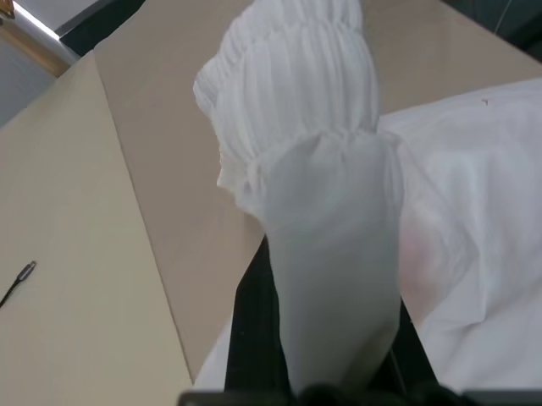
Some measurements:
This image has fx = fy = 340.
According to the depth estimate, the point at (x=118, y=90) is 46.6 cm from the camera.
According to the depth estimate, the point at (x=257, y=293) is 7.8 cm from the camera.
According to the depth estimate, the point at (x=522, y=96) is 23.5 cm from the camera.
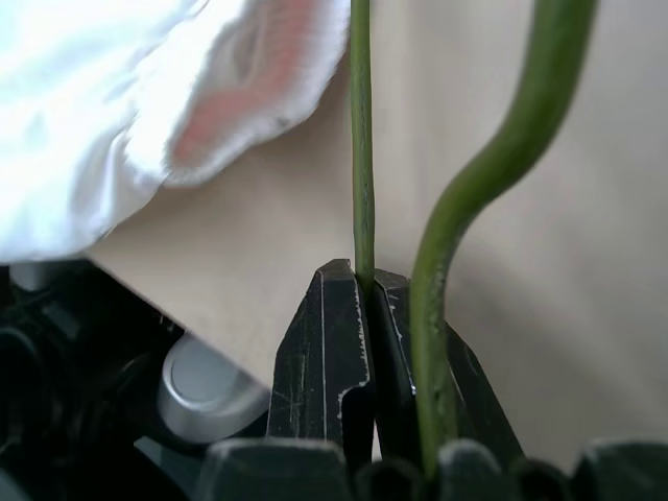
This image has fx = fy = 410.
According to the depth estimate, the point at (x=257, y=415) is 30.4 cm from the camera.
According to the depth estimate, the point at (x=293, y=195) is 11.8 cm from the camera.
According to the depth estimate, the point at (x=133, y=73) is 12.2 cm from the camera.
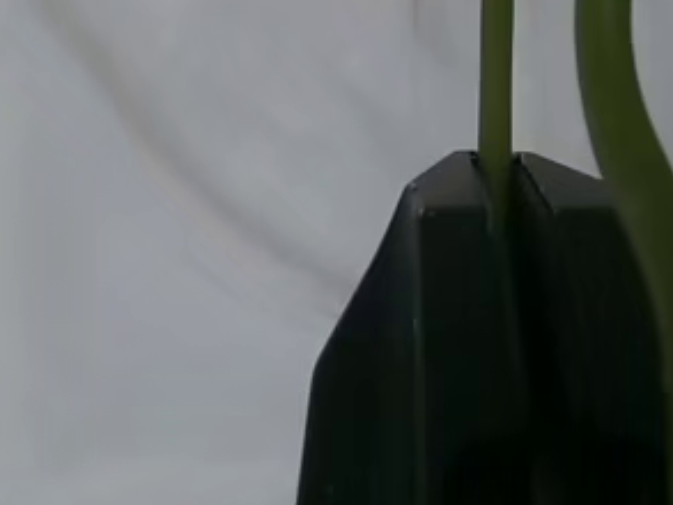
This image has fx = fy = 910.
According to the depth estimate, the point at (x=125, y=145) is 27.4 cm from the camera.
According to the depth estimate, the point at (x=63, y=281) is 26.3 cm from the camera.
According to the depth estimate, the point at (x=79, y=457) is 24.3 cm from the camera.
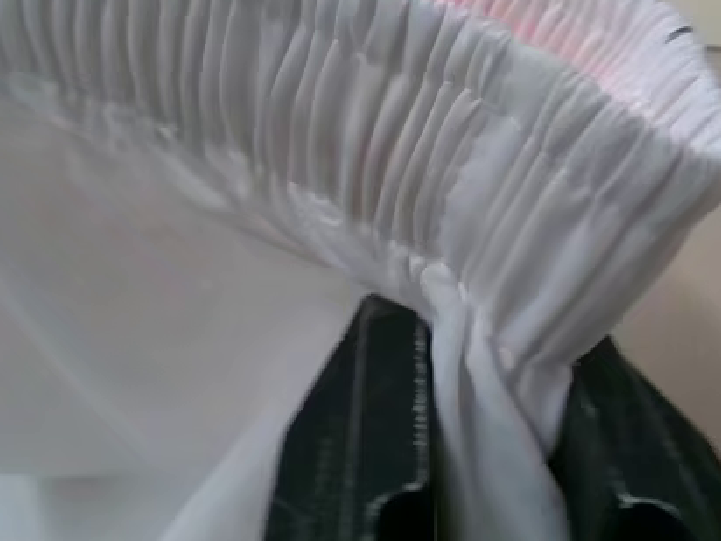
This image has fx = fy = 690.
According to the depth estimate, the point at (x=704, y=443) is 6.1 cm from the camera.
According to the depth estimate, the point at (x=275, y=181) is 7.9 cm from the camera.
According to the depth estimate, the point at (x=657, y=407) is 6.2 cm from the camera.
